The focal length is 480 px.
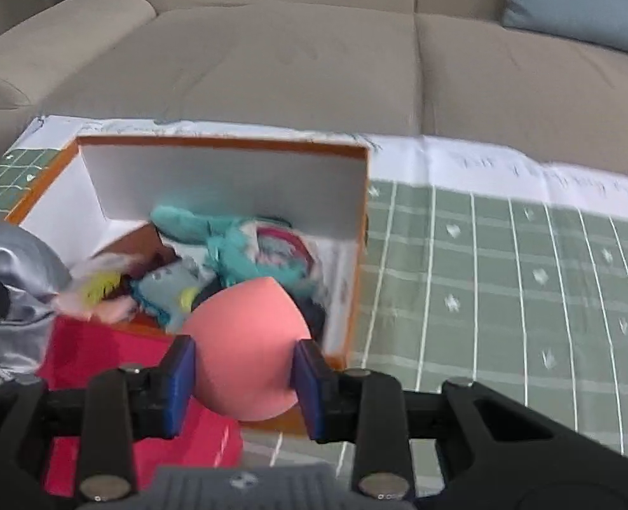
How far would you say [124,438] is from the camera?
0.073 m

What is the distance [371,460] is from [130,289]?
35.2 cm

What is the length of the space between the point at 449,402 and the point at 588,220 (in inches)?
19.37

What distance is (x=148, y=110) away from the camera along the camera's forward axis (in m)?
0.689

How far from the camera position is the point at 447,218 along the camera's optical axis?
0.491 metres

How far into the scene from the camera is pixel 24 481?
55mm

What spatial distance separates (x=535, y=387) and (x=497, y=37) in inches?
30.78

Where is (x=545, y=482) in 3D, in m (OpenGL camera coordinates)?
(0.037, -0.035, -0.062)

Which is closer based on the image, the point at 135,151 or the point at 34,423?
the point at 34,423

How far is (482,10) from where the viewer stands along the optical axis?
3.321 feet

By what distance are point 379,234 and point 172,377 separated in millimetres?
381

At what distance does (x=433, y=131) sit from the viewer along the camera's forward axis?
0.640 meters

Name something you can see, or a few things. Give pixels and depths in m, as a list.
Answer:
- green checked cloth (540,292): 0.415 m
- pink sponge (244,349): 0.144 m

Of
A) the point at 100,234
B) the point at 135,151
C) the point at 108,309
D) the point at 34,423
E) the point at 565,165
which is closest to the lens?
the point at 34,423

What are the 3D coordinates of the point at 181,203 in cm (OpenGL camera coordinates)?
(-12.9, 5.1, -45.3)

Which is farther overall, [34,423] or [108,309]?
[108,309]

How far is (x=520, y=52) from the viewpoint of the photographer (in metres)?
0.811

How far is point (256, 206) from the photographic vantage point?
0.442 m
